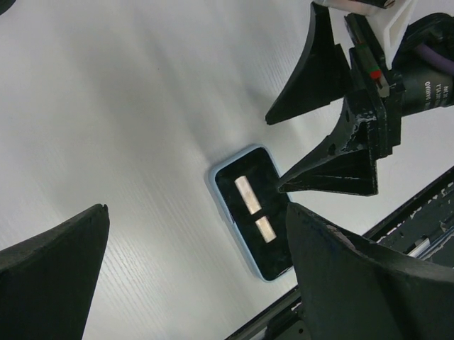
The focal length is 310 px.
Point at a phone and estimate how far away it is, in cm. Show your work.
Pixel: (244, 177)
Endpoints: (232, 228), (288, 199)
Apparent size = sqrt((288 - 232)**2 + (228 - 199)**2) = 63 px
Actual size ~ 7.3 cm
Distance from the camera = focal length * actual size / apparent size = 310 * 7.3 / 63 = 35.9 cm
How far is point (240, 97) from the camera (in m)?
0.336
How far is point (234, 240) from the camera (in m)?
0.344
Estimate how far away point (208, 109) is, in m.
0.326
